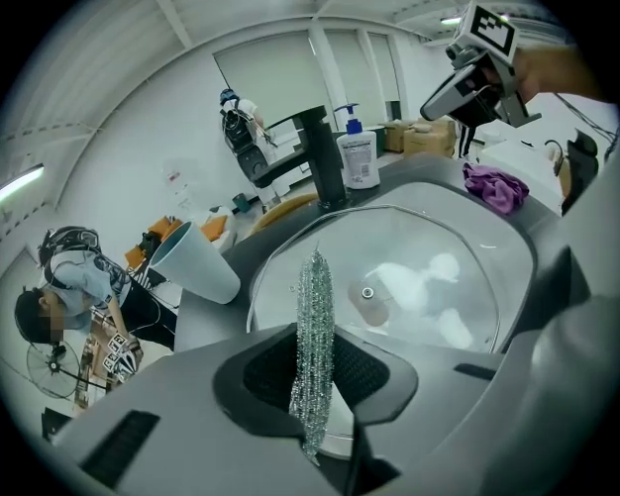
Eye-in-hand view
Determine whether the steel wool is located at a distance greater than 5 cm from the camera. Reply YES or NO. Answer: YES
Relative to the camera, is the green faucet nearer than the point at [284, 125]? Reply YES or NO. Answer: I can't spot any green faucet.
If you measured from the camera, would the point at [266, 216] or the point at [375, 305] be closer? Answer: The point at [375, 305] is nearer the lens.
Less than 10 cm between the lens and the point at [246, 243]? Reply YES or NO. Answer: NO
